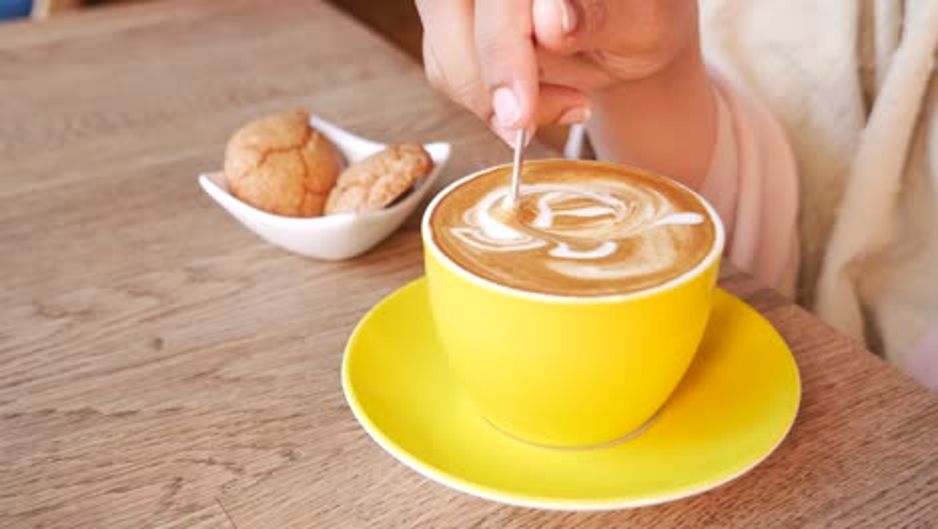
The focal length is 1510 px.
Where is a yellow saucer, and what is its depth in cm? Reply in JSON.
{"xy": [584, 479], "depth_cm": 50.4}
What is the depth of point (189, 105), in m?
0.754
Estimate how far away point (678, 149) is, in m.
0.686
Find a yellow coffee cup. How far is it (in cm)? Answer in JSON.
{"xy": [566, 345], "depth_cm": 49.3}
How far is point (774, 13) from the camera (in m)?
0.758
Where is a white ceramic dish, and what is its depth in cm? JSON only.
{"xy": [333, 225], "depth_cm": 60.6}
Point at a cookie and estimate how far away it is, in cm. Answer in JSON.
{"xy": [281, 165], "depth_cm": 63.4}
